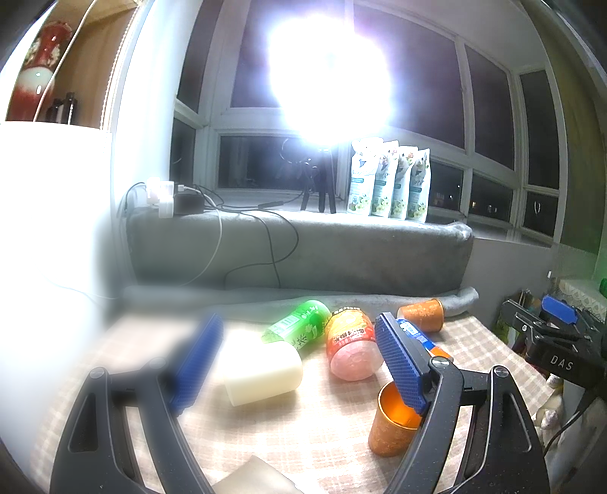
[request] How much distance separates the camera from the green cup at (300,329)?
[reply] Approximately 34.7 centimetres.
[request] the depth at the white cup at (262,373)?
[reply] Approximately 24.4 centimetres.
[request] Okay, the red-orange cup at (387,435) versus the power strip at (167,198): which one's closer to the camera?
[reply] The red-orange cup.
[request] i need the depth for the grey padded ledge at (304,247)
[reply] Approximately 45.4 centimetres.
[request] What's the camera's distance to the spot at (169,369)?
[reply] Approximately 6.8 centimetres.
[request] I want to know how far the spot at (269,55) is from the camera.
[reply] Approximately 93.0 centimetres.
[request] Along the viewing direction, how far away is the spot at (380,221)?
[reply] Approximately 47.8 centimetres.
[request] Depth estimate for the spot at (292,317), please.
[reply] Approximately 36.6 centimetres.
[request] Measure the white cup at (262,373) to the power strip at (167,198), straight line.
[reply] Approximately 36.2 centimetres.
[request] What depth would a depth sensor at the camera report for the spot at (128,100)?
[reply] Approximately 35.0 centimetres.
